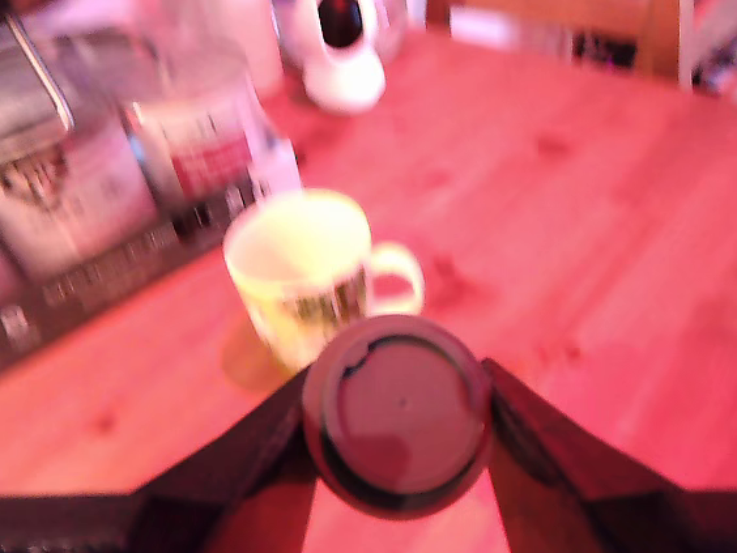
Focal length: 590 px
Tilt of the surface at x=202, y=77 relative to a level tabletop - 2°
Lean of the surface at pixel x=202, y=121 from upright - 2°
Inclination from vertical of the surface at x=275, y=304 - 2°
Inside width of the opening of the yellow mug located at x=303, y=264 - 8 centimetres
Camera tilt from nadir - 46°
